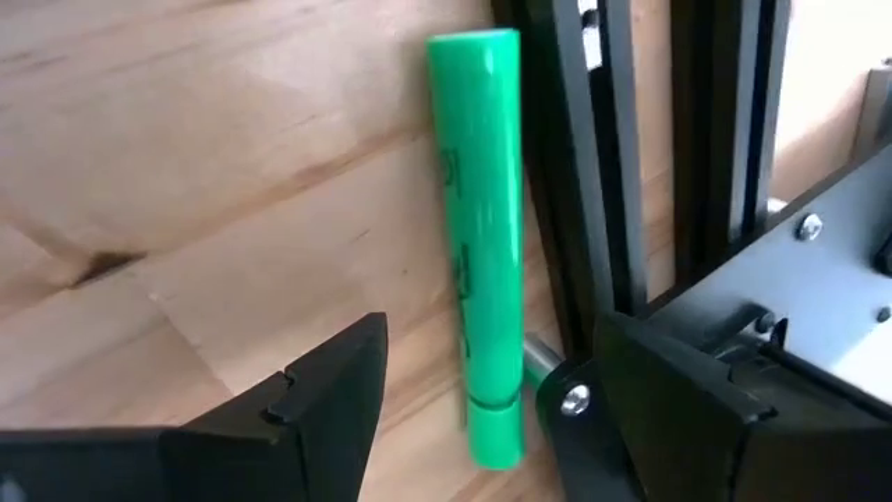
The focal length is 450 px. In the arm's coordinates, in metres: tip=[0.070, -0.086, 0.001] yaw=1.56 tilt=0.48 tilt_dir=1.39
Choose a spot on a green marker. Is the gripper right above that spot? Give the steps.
Green marker: at (480, 237)
Where the gripper would land: (488, 318)
Offset right in the picture: about -0.003 m
Offset up in the picture: about 0.022 m
Picture right, in the arm's axes = (cos(yaw), sin(yaw)) = (cos(1.56), sin(1.56)) = (0.011, 1.000)
Picture up, in the arm's axes = (-sin(yaw), cos(yaw)) = (-1.000, 0.011)
Move = offset right * picture right + offset up * picture up = -0.003 * (0.011, 1.000) + 0.022 * (-1.000, 0.011) = (-0.022, -0.003) m
Target = tip + move = (0.070, -0.086) + (-0.022, -0.003) = (0.048, -0.089) m
Distance to move = sqrt((-0.022)^2 + (-0.003)^2) = 0.022 m
Lined up (within 0.02 m)? 0.022 >= 0.02, so no
